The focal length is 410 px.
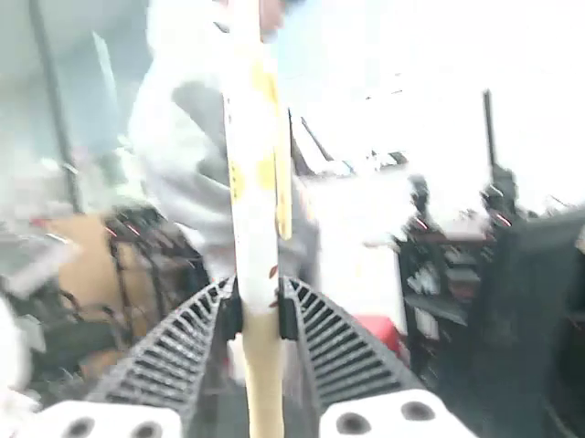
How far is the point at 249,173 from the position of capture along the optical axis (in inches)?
4.57

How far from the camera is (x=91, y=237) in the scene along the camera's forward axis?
2.437 metres

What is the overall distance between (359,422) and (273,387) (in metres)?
0.063

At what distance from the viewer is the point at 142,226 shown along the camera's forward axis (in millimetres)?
2400

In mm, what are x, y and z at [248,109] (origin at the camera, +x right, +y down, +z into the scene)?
(-10, -28, 112)

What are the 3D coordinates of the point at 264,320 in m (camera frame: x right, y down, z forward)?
(-0.007, 0.033, 0.128)

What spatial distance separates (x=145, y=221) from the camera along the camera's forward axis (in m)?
2.396

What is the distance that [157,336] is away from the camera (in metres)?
0.099

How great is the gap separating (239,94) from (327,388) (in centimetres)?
7.6

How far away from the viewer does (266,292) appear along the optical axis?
0.413 feet

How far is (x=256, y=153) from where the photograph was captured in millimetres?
115

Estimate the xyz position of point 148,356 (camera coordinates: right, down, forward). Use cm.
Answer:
(-3.1, 3.2, 9.2)

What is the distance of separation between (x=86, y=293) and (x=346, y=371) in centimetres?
264.3

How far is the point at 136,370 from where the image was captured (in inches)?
3.48

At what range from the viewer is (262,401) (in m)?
0.134
